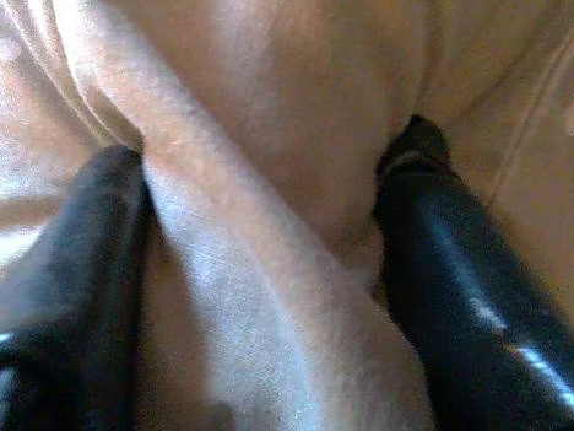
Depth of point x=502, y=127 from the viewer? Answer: Maybe 96 mm.
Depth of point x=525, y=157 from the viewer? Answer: Maybe 97 mm.
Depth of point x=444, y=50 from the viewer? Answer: Maybe 83 mm.
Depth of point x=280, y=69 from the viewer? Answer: Maybe 68 mm.
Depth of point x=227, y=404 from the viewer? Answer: Maybe 60 mm.
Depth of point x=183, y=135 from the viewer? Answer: Maybe 62 mm.
